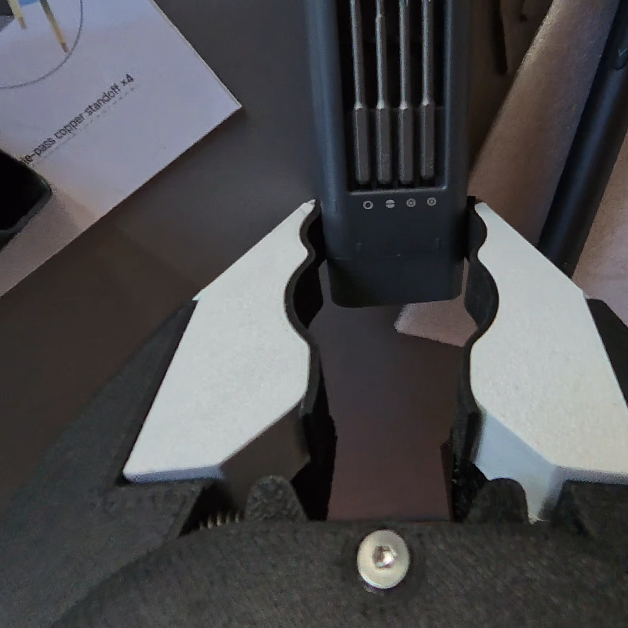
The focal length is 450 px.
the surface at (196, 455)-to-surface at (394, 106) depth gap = 30 mm.
